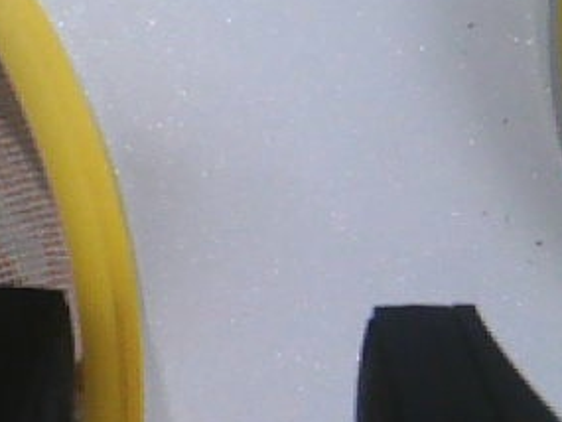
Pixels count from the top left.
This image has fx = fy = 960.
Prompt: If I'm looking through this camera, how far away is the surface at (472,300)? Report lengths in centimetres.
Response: 19.9 centimetres

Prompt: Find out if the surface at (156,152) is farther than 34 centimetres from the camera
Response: No

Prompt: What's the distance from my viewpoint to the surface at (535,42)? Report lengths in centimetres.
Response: 20.2 centimetres

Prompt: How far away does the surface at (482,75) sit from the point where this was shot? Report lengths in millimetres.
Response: 200 millimetres

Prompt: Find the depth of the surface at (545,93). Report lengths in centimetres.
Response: 20.2 centimetres

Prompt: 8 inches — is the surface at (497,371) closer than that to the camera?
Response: Yes

